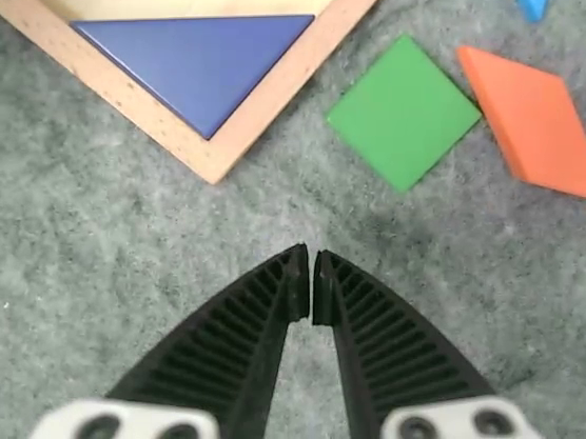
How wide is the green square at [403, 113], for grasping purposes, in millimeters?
36 millimeters

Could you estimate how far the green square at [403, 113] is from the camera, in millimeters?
148 millimeters

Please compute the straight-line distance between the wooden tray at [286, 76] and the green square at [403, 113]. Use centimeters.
3.8 centimeters

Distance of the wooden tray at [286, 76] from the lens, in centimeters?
14.3 centimeters

